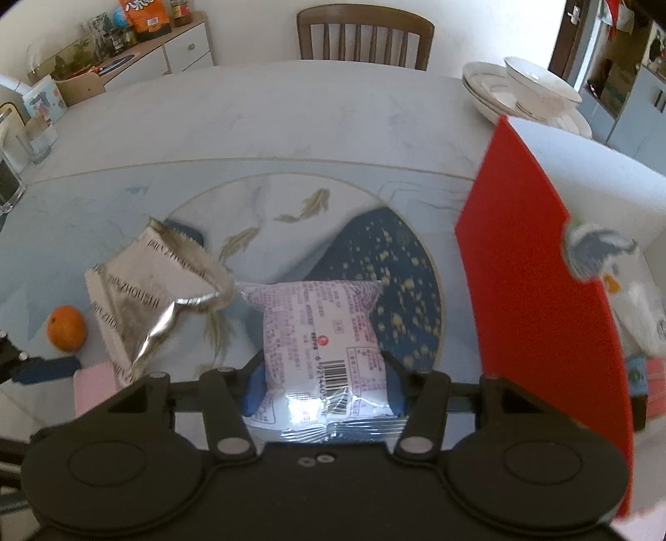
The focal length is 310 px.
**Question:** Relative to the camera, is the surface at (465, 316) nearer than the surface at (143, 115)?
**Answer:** Yes

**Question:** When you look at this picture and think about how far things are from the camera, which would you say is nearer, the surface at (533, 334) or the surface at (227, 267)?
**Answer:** surface at (533, 334)

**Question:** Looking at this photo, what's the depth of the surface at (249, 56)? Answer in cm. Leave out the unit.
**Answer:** 94.1

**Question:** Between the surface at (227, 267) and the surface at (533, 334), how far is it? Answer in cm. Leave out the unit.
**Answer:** 20.2

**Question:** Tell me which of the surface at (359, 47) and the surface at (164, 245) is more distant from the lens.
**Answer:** surface at (359, 47)

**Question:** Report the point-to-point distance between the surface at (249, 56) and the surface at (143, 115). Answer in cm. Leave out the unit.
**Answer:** 83.8

